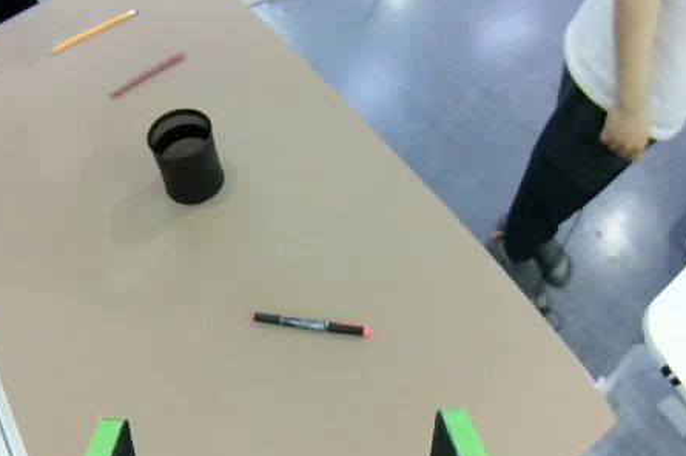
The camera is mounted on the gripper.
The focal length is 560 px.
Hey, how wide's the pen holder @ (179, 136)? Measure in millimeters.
Best guess: 72 millimeters.

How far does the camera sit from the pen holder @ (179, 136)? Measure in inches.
Somewhere near 27.8 inches.

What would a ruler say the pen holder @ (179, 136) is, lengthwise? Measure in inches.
Roughly 4.7 inches at its longest.

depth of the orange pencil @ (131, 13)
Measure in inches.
37.9 inches, roughly.

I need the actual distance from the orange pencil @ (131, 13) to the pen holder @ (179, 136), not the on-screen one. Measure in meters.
It comes to 0.433 meters.

